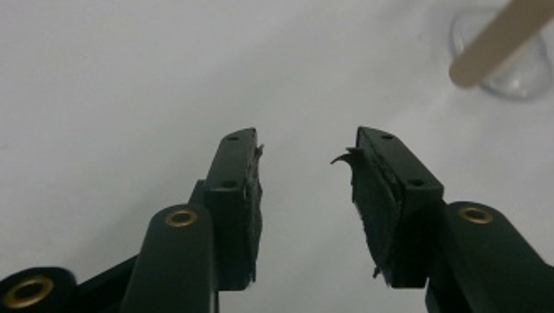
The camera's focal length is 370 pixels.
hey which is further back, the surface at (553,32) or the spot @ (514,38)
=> The surface at (553,32).
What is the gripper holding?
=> The gripper isn't holding anything; its jaws are open and empty.
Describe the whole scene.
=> Two black gripper jaws with ragged inner pads reach in from the bottom over a plain, pale surface. At the top right, a tan rod with a rounded end passes in front of a clear, round object. The rest of the surface looks empty.
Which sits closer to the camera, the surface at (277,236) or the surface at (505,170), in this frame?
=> The surface at (277,236).
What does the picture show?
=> An open black gripper over a pale surface, with a tan rod and a clear rounded object in the top right corner.
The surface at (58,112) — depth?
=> 180 mm.
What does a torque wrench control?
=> How tightly a bolt is turned
